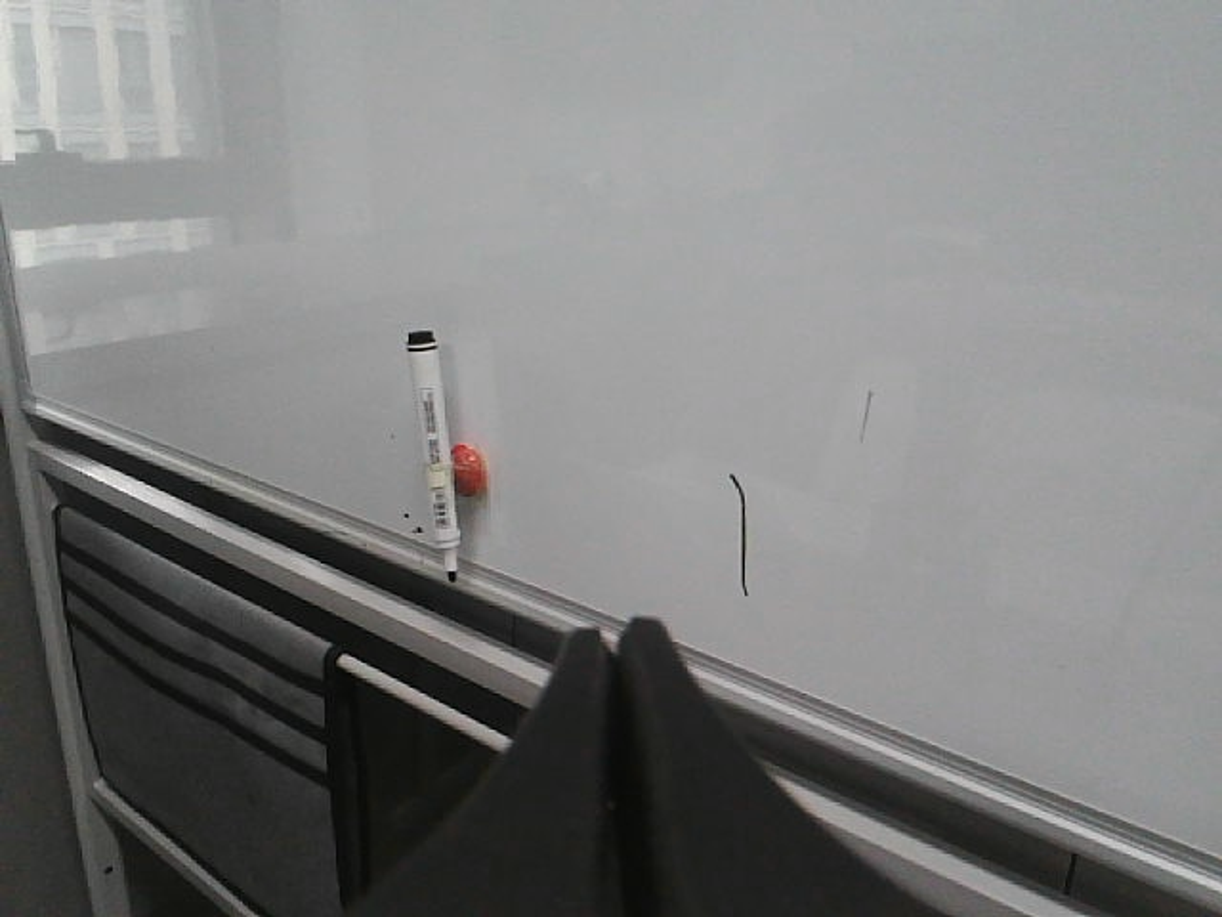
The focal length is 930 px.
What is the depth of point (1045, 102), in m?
0.30
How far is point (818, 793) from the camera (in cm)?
42.1
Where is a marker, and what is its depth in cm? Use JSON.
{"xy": [422, 344], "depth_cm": 45.9}
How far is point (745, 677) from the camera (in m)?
0.42
